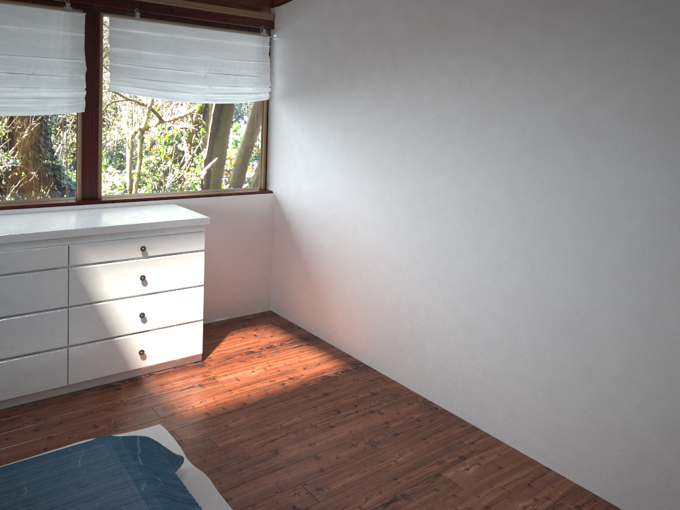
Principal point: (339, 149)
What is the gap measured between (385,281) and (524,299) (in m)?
0.95

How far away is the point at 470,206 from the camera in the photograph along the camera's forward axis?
289cm

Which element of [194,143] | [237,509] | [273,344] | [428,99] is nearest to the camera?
[237,509]

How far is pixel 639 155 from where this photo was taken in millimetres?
2227

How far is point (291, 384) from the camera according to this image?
3252 mm

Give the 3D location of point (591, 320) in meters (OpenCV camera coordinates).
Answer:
(1.03, 0.70, 2.39)

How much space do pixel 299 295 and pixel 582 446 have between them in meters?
2.15

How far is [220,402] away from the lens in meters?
3.02

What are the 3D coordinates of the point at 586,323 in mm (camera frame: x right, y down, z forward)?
(1023, 721, 2403)

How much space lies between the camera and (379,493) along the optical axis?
2334 mm

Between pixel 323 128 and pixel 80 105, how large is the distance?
60.0 inches

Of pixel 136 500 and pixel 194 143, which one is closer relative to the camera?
pixel 136 500

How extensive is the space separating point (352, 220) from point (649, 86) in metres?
1.94

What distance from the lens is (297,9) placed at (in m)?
4.11

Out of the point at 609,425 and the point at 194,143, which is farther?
the point at 194,143

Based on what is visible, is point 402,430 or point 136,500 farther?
point 402,430

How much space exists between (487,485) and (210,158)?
271 centimetres

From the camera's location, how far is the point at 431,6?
3086 millimetres

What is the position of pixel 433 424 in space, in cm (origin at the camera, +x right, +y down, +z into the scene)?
(46, 136, 288)

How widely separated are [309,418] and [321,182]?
1.51 meters

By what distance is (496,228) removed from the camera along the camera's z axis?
2.76 meters

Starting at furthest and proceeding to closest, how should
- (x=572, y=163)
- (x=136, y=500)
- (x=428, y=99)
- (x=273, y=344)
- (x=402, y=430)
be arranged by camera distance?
(x=273, y=344)
(x=428, y=99)
(x=402, y=430)
(x=572, y=163)
(x=136, y=500)

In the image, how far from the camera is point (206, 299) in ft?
13.5
